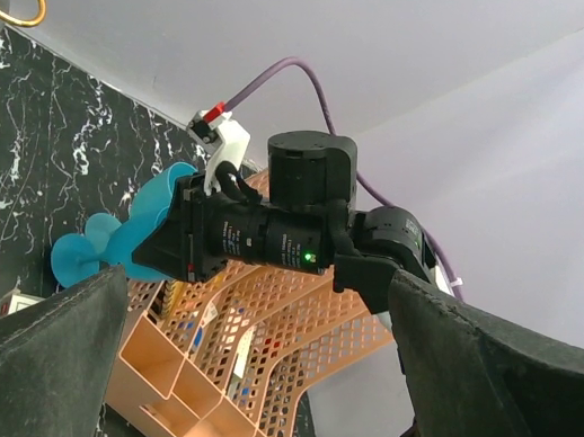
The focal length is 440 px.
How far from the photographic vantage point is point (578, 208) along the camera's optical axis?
0.791m

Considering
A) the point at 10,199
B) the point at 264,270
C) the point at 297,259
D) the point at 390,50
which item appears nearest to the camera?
the point at 297,259

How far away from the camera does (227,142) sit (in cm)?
38.5

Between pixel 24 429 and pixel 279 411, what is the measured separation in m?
0.672

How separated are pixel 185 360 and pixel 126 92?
49.8cm

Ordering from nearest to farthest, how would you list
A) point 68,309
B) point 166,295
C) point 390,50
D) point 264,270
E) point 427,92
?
point 68,309 < point 166,295 < point 264,270 < point 390,50 < point 427,92

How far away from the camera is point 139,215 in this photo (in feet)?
1.695

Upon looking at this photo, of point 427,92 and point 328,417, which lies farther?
point 427,92

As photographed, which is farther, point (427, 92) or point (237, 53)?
point (427, 92)

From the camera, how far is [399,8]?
2.593 ft

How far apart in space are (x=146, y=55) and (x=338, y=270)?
0.595 meters

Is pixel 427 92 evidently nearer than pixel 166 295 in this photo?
No

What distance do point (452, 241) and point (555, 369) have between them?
88.4cm

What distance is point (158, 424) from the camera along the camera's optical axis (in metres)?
0.528

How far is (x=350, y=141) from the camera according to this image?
0.352m

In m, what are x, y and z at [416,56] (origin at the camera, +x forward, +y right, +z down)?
(0.904, 0.248, -0.324)

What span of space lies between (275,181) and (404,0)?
58.5cm

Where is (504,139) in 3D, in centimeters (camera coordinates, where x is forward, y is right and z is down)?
(91.0, 42.3, -15.9)

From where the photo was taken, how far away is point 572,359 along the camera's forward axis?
0.248 feet

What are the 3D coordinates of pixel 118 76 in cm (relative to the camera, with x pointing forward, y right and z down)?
(76.1, -30.6, -25.2)

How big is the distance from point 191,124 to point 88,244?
0.915 ft

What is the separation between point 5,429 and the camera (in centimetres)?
7.5

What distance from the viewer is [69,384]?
3.97 inches
